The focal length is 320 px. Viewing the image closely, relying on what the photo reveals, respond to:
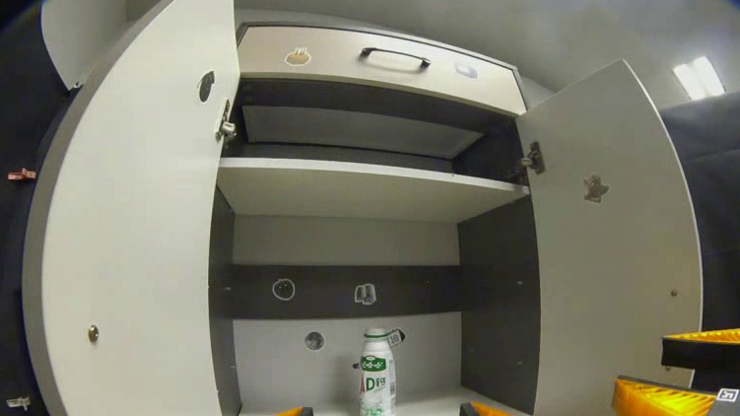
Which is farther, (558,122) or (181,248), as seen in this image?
(558,122)

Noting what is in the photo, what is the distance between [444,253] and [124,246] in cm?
67.7

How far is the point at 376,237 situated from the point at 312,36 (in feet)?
1.632

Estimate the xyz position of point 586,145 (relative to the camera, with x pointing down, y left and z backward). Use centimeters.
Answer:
(-12.1, -31.2, -37.8)

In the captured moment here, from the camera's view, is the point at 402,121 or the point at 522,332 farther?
the point at 402,121

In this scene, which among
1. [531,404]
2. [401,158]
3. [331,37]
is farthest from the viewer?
[401,158]

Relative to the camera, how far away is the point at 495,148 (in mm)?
618

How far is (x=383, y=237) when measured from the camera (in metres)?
0.707

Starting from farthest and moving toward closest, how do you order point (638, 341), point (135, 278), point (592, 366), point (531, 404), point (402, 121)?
point (402, 121)
point (531, 404)
point (592, 366)
point (638, 341)
point (135, 278)

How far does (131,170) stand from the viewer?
0.162 meters

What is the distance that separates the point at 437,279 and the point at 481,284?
113 millimetres

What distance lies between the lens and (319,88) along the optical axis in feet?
1.606

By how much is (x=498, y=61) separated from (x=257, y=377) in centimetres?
92.8

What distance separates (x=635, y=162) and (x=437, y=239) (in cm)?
50.8

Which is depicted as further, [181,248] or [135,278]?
[181,248]

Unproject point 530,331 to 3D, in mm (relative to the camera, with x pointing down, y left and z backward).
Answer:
(229, -277, -448)

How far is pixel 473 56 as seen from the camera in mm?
581

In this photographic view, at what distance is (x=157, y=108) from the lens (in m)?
0.184

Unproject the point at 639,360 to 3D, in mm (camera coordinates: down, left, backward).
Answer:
(186, -326, -230)

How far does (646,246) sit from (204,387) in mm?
542

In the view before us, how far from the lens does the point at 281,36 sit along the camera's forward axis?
1.582 feet

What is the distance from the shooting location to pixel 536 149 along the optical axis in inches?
19.29

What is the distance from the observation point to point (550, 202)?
45.1cm
